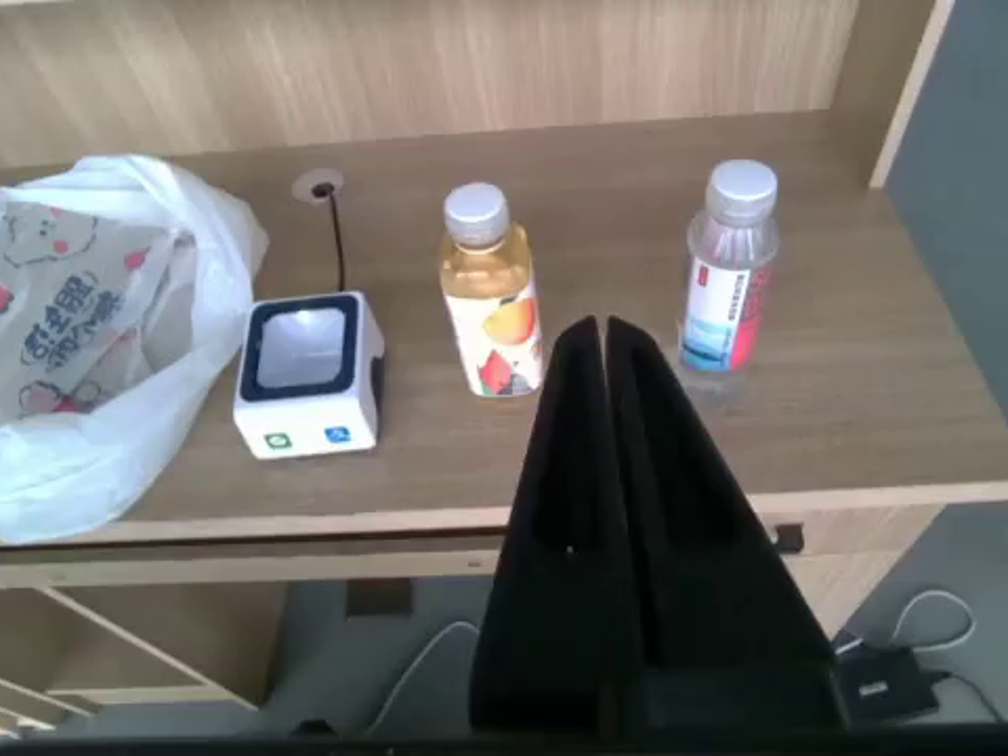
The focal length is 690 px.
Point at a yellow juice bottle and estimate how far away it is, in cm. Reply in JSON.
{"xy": [486, 292], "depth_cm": 44.4}
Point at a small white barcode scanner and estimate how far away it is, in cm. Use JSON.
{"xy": [307, 374], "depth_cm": 50.4}
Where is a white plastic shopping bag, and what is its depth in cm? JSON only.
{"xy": [51, 358], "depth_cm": 59.3}
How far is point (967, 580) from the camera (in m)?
1.249
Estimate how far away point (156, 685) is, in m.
1.007
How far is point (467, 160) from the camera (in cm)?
74.1
